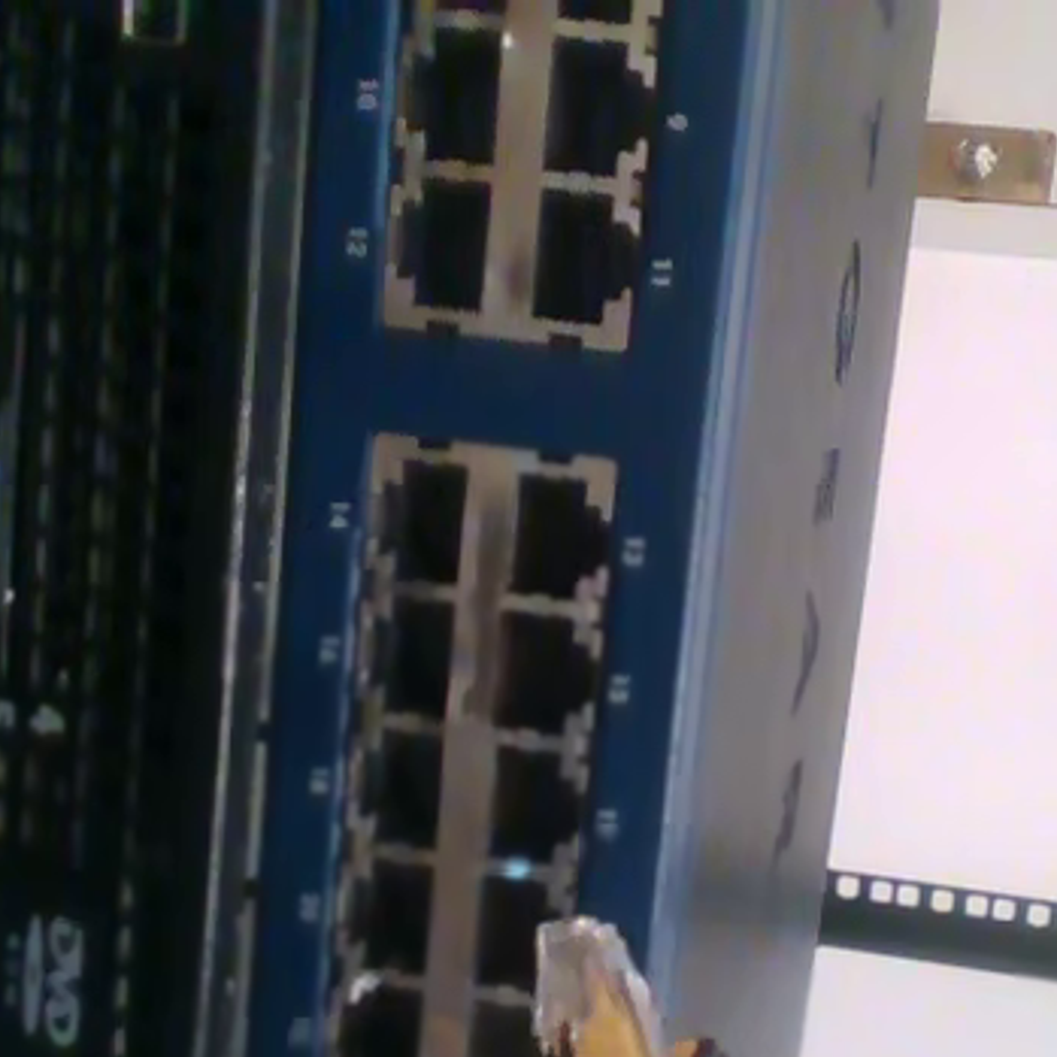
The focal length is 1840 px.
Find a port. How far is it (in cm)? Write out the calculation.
Location: (561, 531)
Endpoints: (558, 598), (567, 477)
Apparent size = √((567 - 558)² + (598 - 477)²) = 121 px
True size ≈ 1.2 cm
Depth = focal length × true size / apparent size = 1840 × 1.2 / 121 = 18.2 cm
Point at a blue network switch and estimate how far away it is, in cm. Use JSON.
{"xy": [610, 225], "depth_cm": 18.2}
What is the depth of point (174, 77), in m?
0.178
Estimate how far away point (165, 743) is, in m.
0.188
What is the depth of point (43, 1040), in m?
0.194
